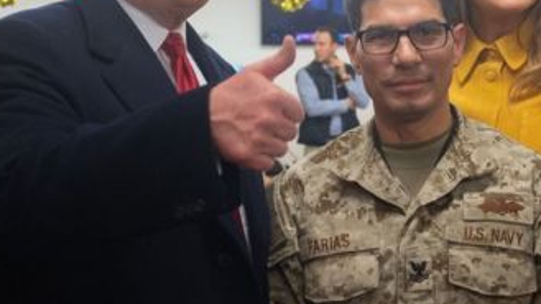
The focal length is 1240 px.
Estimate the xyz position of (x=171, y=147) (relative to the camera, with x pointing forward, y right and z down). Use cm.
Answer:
(156, -12, -1)

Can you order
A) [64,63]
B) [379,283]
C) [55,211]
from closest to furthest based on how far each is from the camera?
[55,211], [64,63], [379,283]

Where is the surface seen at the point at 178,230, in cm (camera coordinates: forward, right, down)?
(200, -15, 13)

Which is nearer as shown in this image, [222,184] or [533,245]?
[222,184]

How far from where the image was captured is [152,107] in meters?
1.60

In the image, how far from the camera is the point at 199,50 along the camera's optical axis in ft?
7.61

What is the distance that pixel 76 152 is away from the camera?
1.59 m

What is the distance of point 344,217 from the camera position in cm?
235

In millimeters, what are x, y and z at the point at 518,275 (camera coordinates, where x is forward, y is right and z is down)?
(2280, 459, 228)

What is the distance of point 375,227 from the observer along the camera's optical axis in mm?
2330

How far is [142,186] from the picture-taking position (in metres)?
1.58

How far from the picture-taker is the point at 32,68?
1.89m

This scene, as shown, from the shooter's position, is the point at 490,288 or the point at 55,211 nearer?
the point at 55,211

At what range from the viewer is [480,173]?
2328 millimetres

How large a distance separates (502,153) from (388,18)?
1.11 feet

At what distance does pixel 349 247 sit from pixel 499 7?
0.72 metres

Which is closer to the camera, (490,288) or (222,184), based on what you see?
(222,184)

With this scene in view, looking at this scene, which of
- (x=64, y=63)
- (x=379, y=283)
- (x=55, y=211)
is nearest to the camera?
(x=55, y=211)

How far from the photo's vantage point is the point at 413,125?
2.39m

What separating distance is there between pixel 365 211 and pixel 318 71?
29.4ft

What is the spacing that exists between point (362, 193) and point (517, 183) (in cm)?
29

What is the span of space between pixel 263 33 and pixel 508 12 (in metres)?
15.0

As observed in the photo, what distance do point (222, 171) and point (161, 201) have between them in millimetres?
91
